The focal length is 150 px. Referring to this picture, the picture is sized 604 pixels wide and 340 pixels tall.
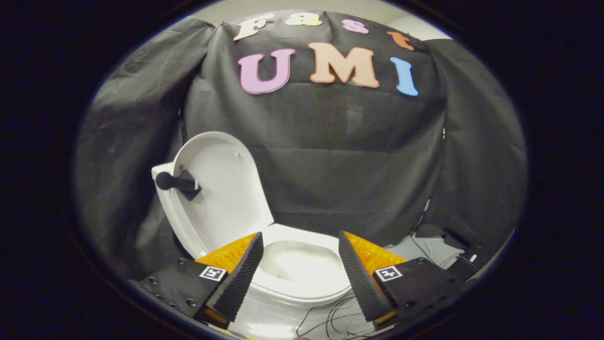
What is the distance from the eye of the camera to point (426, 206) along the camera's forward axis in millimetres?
812

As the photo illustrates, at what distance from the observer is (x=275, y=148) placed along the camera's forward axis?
71.3 cm

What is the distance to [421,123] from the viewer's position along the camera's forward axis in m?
0.657

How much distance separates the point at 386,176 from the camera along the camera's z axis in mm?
756

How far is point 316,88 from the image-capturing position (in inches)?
24.00

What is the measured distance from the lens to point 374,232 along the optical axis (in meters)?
0.807

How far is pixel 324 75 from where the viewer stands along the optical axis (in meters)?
0.566

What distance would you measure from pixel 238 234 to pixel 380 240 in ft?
2.741

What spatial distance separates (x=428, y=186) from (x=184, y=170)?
1183 millimetres

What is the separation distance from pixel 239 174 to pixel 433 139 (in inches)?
42.23

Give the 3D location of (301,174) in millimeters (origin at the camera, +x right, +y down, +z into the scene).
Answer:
(-19, -10, 747)

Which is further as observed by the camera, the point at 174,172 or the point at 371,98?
the point at 371,98

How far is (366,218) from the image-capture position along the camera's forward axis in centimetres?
80.1

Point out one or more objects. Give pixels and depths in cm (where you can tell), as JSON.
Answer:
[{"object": "white oval plastic lid", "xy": [226, 189], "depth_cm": 46.5}, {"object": "white ceramic toilet bowl", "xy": [302, 278]}]

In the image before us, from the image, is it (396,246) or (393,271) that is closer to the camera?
(393,271)

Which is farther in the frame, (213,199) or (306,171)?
(306,171)

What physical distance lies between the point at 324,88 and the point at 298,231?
0.711 metres

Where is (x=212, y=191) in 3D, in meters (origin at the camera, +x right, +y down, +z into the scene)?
(-0.284, 0.055, 0.410)
